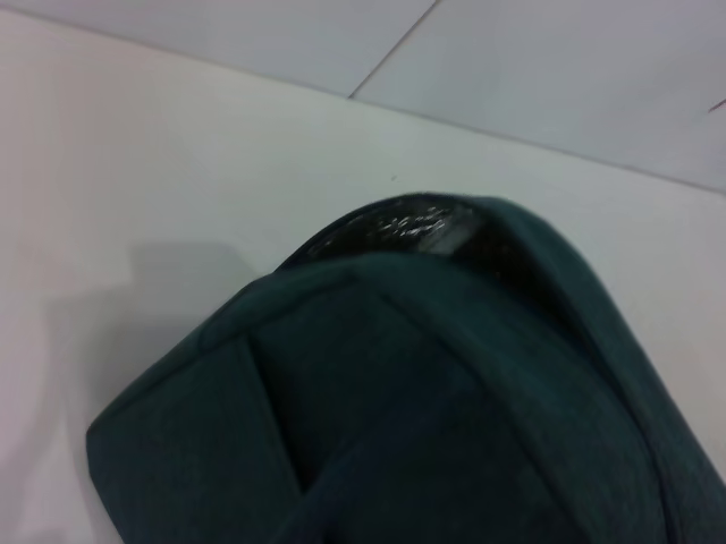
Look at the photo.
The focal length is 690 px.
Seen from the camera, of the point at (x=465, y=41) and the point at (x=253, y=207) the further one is the point at (x=465, y=41).
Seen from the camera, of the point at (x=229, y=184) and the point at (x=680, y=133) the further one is the point at (x=680, y=133).
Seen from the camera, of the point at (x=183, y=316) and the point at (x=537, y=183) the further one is the point at (x=537, y=183).
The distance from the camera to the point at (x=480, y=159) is 22.5 in.
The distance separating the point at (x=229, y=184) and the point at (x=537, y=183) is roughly 12.6 in.
